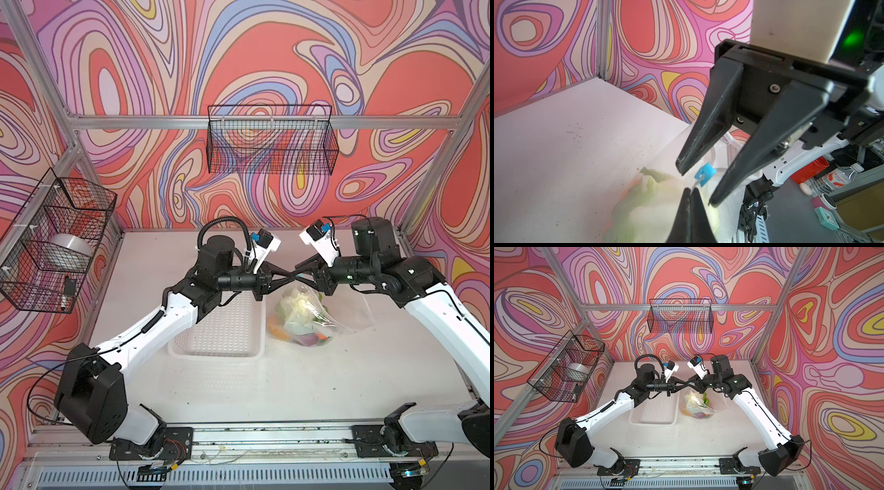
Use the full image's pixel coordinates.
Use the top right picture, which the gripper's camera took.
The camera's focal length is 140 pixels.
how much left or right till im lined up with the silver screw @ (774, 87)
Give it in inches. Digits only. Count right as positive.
2.3
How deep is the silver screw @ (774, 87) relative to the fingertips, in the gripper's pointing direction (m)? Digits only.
0.030
